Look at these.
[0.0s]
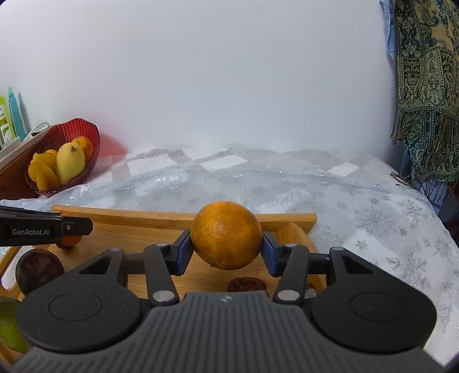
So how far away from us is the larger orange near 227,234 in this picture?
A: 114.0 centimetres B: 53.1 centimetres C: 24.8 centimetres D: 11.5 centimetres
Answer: D
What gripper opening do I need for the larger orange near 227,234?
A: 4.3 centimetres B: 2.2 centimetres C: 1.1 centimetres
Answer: A
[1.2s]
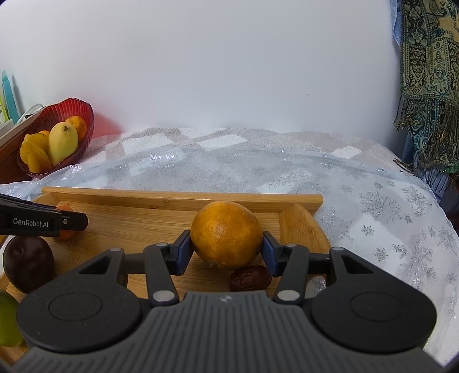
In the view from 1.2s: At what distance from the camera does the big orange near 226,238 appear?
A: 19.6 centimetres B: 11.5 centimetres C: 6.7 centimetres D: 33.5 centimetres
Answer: B
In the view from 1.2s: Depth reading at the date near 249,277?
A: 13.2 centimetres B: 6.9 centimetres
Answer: A
